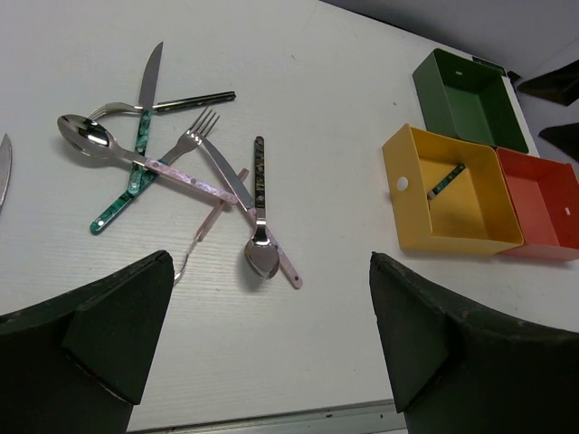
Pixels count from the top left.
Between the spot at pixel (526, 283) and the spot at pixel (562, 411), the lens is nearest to the spot at pixel (562, 411).
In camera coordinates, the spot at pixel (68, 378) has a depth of 3 in.
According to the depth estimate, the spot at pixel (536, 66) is 34 in from the camera.
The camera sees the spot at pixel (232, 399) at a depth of 15 in.
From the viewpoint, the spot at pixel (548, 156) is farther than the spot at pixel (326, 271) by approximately 14 in.
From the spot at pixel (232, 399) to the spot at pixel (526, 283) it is 21 in.
